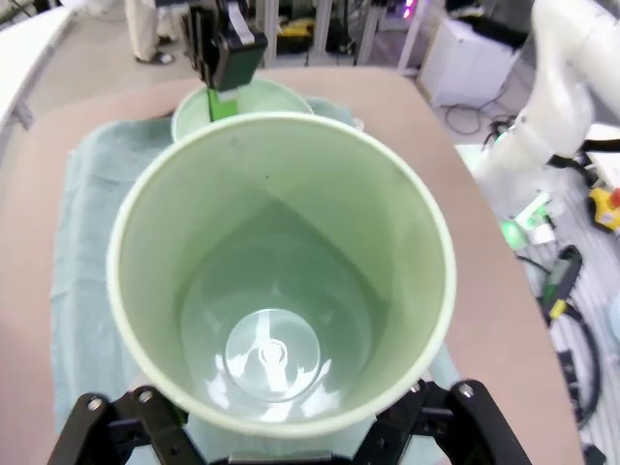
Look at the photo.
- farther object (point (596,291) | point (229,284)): Point (596,291)
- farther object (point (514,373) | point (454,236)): Point (454,236)
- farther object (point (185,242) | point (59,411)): Point (59,411)
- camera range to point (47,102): 68.3in
